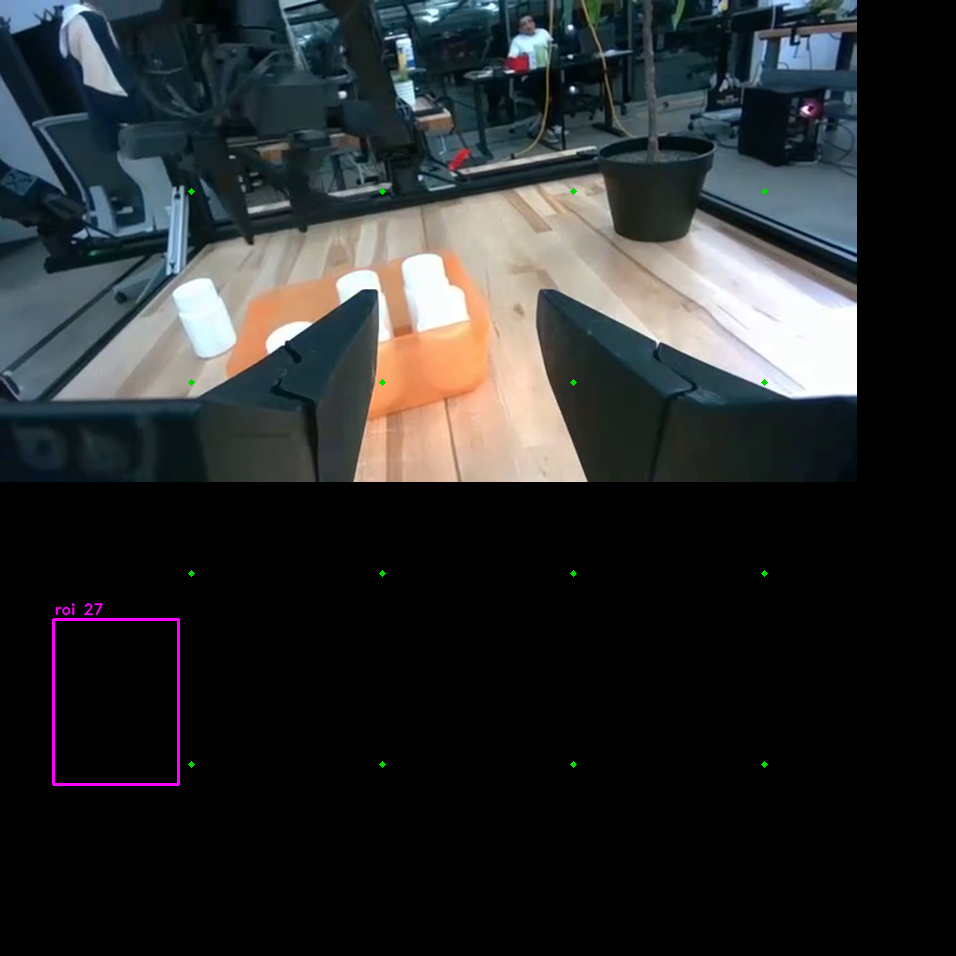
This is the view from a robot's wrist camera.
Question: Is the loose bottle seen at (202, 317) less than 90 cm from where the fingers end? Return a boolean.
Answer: True

